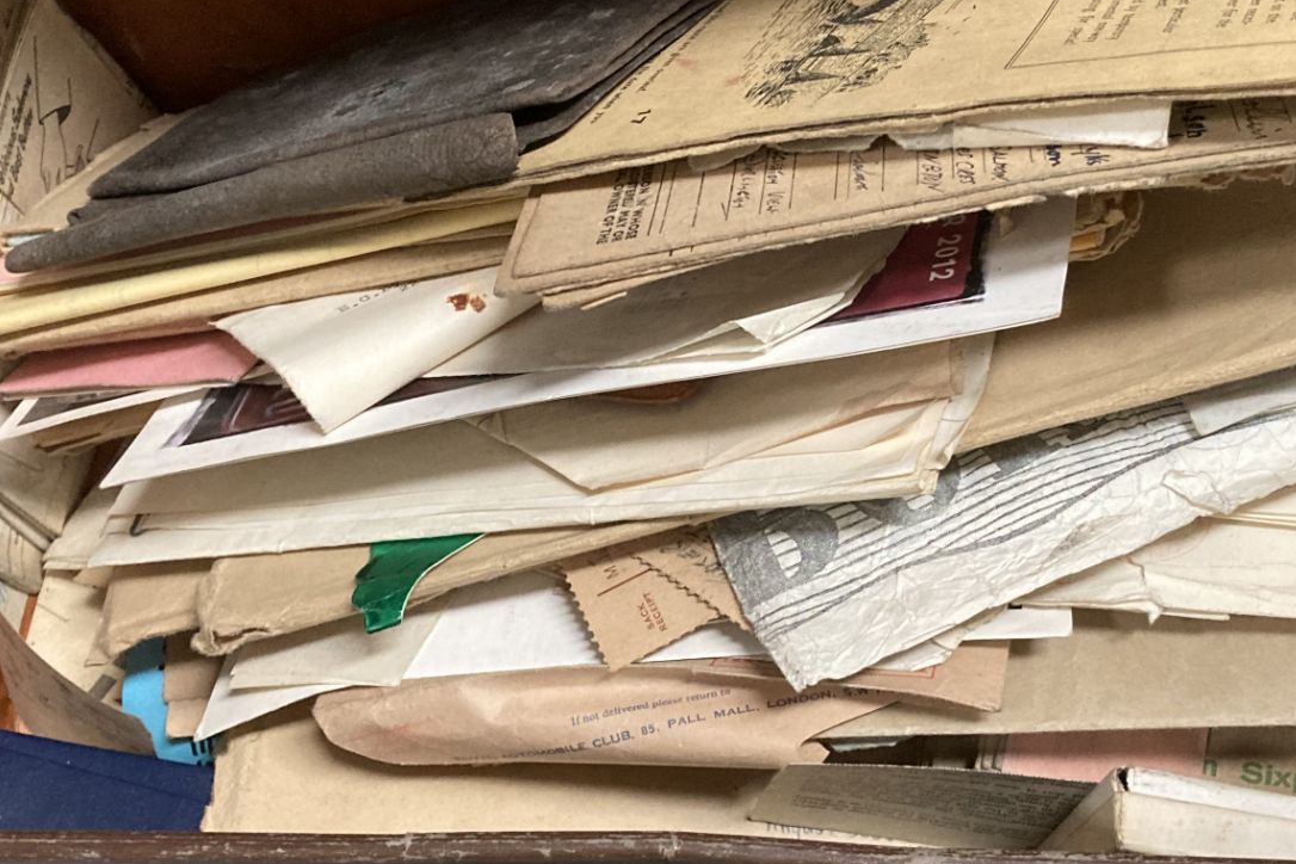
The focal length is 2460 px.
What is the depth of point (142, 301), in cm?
49.7
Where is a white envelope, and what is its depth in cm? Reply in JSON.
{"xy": [992, 310], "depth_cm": 45.7}
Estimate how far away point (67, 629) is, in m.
0.57
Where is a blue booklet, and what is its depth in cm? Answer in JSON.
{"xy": [50, 787], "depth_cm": 54.2}
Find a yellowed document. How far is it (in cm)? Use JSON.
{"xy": [954, 183], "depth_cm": 43.5}
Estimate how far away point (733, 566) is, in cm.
51.1
